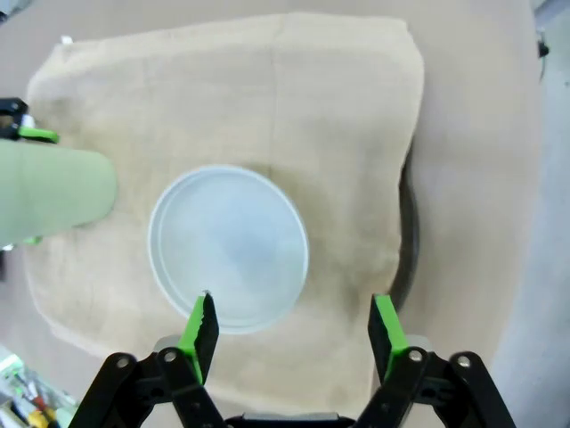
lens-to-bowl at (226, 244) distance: 25 centimetres.
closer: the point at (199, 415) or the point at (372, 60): The point at (199, 415).
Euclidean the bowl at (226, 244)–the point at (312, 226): 7 centimetres.
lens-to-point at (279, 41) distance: 22 centimetres.
